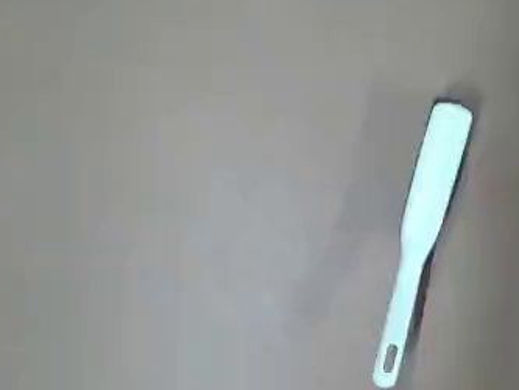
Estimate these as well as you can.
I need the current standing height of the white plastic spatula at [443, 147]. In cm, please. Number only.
7.6
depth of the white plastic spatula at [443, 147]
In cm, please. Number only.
56.7
